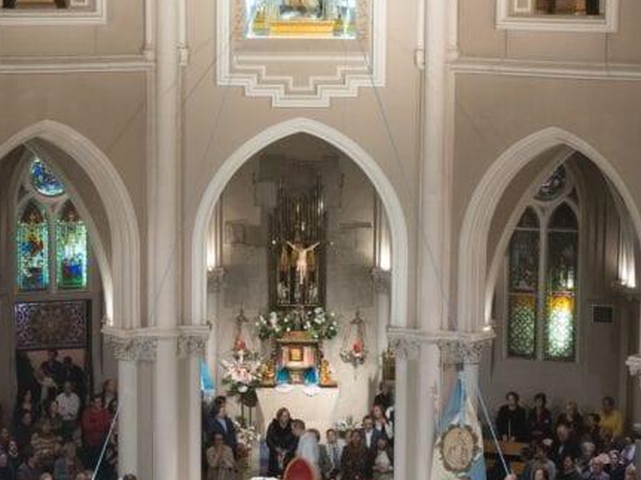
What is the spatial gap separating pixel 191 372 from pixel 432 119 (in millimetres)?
4110

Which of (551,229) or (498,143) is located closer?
(498,143)

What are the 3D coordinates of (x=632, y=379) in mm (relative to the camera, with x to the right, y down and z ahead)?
(4415, 1976, 30084)

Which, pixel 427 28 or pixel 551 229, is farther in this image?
pixel 551 229

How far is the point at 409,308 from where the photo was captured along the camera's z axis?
24.9 m

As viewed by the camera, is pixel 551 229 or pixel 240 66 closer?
pixel 240 66

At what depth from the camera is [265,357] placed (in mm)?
30328

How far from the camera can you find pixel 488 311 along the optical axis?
25.1 meters

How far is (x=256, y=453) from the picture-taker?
2932 cm

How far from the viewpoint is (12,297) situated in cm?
3134

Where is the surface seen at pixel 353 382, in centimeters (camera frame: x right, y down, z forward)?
(47, 205, 3057)

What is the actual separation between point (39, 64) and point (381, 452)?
6.82m

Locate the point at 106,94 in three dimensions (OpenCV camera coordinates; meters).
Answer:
(-2.46, -1.67, 24.47)

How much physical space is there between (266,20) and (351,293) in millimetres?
6814

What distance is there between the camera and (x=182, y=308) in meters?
25.0

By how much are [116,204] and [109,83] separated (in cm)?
140

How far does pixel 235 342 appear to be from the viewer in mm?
30597

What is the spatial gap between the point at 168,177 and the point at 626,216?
8209mm

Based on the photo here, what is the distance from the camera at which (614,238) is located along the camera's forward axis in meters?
30.2

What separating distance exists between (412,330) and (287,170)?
6.37 metres

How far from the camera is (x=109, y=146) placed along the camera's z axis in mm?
24586
